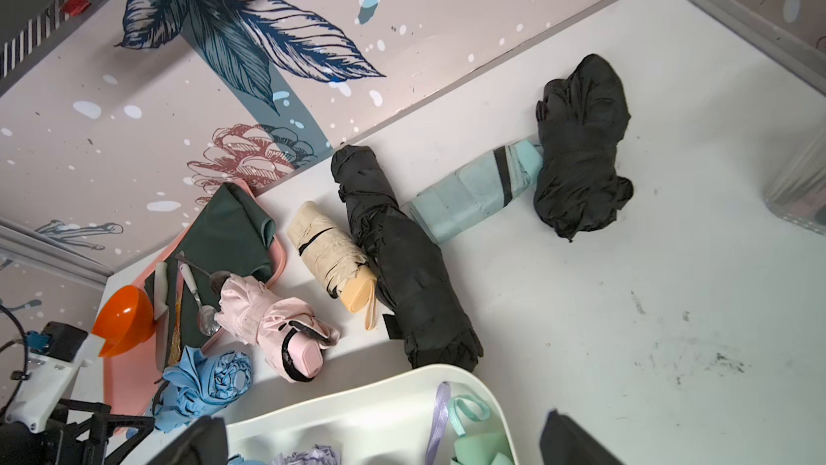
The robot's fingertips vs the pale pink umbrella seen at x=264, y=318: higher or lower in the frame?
lower
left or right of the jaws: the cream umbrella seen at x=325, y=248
left
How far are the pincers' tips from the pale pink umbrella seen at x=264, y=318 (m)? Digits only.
0.342
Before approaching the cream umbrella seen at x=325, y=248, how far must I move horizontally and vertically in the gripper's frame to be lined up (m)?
left: 0.074 and down: 0.110
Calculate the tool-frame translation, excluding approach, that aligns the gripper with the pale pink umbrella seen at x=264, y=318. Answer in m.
left: 0.144 and down: 0.170
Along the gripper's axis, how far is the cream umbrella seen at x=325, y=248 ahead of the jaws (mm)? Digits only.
317
